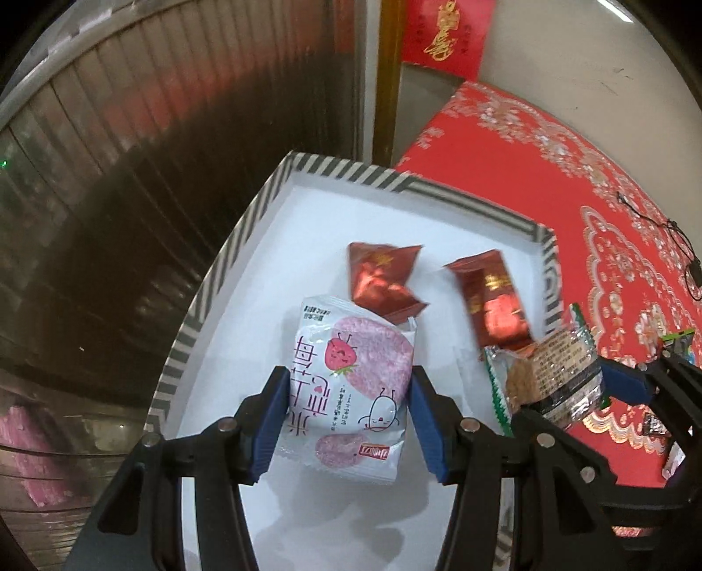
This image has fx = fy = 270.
I'm curious, is the white strawberry packet wider than 9.4 cm? Yes or no?
no
What displacement of the white strawberry packet @ (345, 425), in camera-frame left/right, up/down and forward/back, would make it coincide with the striped tray @ (284, 252)? [centimetres]
4.5 left, 8.5 up, 8.8 forward
